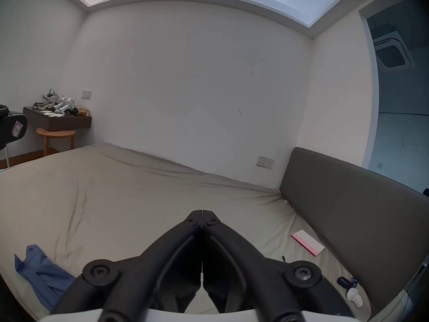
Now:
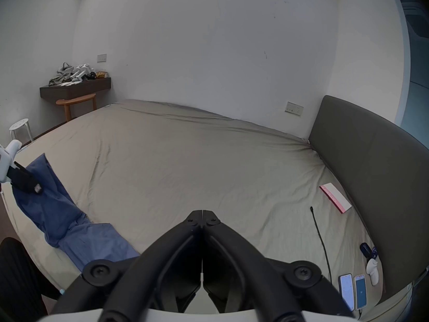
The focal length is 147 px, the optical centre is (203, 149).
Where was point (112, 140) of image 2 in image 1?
[89, 188]
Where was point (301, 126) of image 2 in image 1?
[272, 178]
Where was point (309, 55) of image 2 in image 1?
[280, 111]
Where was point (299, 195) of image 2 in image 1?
[271, 247]
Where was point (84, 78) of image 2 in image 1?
[66, 112]
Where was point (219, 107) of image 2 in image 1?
[193, 161]
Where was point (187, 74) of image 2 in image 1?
[165, 126]
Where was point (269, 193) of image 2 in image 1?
hidden
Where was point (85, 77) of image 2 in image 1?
[68, 111]
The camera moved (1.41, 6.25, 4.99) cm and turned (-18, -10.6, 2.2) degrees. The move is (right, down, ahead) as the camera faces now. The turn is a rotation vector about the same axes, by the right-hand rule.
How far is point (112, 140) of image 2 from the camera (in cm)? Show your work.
In image 1: (89, 188)
Lens distortion: too large to triangulate
Depth ≈ 71.4 cm
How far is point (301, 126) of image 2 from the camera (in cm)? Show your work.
In image 1: (272, 178)
Lens distortion: too large to triangulate
Depth ≈ 123.7 cm
